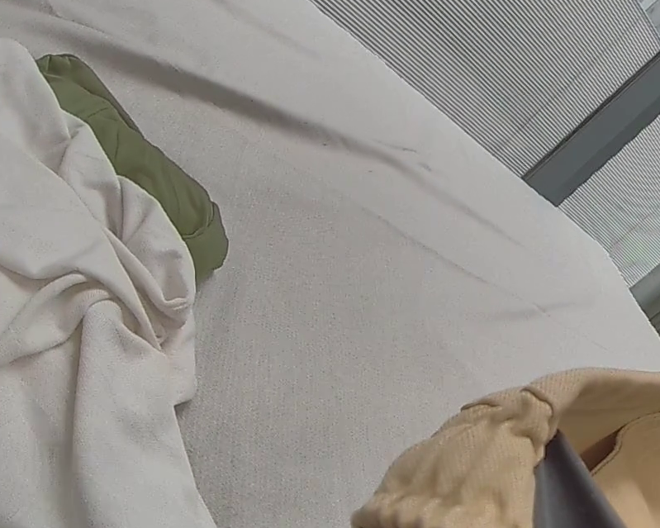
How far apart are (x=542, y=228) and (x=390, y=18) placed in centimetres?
68.9

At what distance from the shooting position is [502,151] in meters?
1.31

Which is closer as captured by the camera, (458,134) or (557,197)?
(458,134)

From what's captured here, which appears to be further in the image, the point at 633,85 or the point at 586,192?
the point at 586,192

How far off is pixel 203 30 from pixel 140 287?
0.37 m

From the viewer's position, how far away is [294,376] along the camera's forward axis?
0.27 m

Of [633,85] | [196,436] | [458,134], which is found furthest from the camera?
[633,85]

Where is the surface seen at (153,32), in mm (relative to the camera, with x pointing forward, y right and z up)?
(382, -179, 204)

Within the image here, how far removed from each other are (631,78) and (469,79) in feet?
1.93

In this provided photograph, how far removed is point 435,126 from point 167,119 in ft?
2.17

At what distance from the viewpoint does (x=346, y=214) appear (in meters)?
0.42

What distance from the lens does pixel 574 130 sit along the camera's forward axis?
124.3 cm

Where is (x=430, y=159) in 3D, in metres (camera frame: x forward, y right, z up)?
(0.695, 0.162, 0.175)

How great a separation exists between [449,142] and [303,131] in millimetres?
497

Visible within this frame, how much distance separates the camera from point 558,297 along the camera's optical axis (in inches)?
25.65

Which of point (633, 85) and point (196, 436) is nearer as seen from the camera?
point (196, 436)

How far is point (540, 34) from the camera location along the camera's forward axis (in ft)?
3.40

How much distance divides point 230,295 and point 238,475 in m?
0.11

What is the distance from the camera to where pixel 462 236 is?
0.56 m

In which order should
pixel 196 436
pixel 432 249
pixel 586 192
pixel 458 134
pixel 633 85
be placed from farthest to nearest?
pixel 586 192 > pixel 633 85 > pixel 458 134 > pixel 432 249 > pixel 196 436

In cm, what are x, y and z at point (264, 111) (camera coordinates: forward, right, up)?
(43.3, -7.1, 15.0)

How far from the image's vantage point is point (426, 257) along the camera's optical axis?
0.46m

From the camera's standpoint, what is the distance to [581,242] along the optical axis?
3.692 feet
